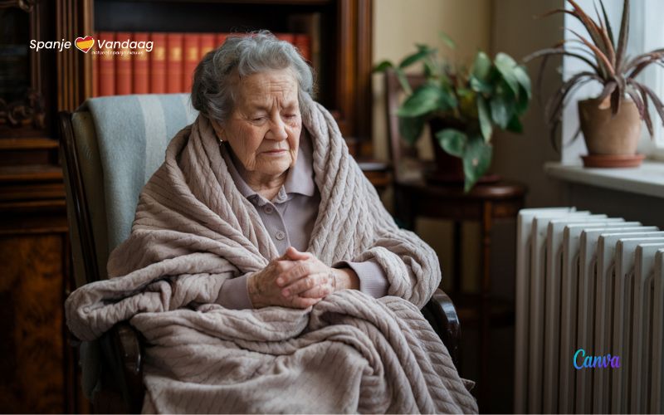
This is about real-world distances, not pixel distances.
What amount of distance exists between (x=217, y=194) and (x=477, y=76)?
108 centimetres

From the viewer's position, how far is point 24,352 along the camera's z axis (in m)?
2.46

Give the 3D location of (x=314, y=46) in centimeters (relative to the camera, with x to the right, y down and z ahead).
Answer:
(-6, -58, 285)

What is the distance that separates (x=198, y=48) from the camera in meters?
2.71

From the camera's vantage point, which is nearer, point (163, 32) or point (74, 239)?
point (74, 239)

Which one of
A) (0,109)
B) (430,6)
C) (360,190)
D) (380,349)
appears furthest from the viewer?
(430,6)

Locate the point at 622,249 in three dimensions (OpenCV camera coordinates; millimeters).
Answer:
(676, 97, 1844)

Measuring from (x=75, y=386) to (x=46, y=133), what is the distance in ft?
2.66

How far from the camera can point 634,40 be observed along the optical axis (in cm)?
247

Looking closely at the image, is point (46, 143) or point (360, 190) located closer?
point (360, 190)

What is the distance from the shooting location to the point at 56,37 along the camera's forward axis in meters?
2.44

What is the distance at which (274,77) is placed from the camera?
1.78 meters

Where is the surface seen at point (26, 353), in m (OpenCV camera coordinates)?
(-0.95, 0.45, 2.47)

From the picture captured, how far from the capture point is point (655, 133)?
249cm

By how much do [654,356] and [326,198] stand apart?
82 cm

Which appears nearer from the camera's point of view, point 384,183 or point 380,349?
point 380,349

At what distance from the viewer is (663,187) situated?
202 cm

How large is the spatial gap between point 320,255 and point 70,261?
1038 mm

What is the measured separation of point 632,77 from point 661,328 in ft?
2.66

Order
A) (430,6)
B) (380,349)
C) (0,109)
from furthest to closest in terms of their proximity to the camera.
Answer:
1. (430,6)
2. (0,109)
3. (380,349)

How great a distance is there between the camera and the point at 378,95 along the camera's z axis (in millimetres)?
2902

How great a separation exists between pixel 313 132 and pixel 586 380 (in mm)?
936

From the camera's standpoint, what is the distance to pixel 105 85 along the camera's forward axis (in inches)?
104
